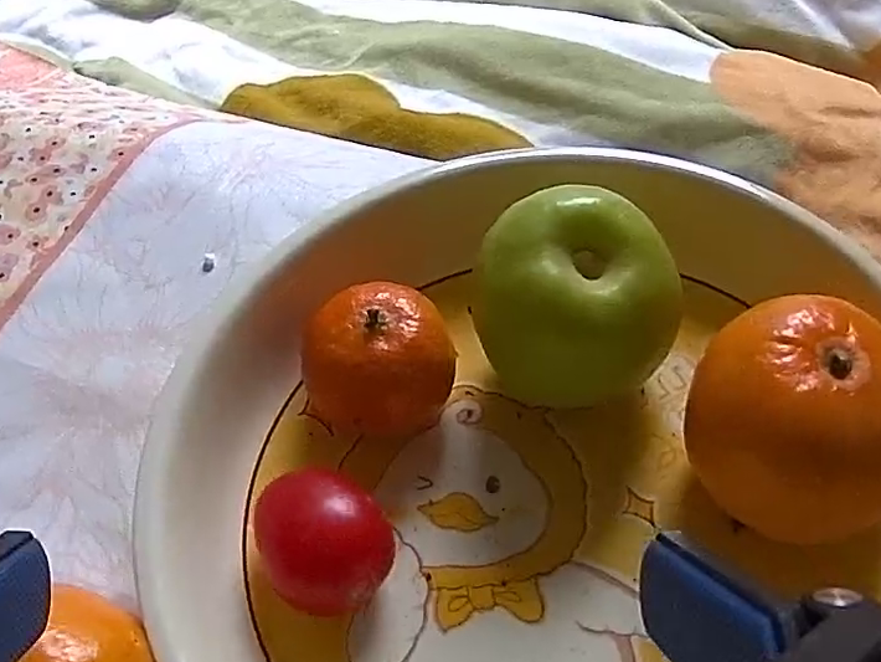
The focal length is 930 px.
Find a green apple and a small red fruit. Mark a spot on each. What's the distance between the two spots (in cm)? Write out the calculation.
Green apple: at (580, 292), depth ≈ 20.0 cm
Small red fruit: at (325, 540), depth ≈ 19.5 cm
Offset across the image ≈ 7.7 cm
Depth offset = 20.0 − 19.5 = 0.5 cm
Distance = √(offset across the image² + depth offset²) = √(7.7² + 0.5²) = 7.7 cm
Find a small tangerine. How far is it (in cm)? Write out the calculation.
Position in the image: (377, 357)
Edge pixels: (379, 281), (379, 439)
Size in pixels = 439 − 281 = 158 px
True size ≈ 3.8 cm
Distance = focal length × true size ÷ size in pixels = 930 × 3.8 ÷ 158 = 22.4 cm
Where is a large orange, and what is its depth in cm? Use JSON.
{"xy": [803, 416], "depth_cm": 17.4}
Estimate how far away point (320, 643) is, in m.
0.203
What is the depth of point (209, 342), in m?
0.228
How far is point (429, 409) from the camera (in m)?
0.224
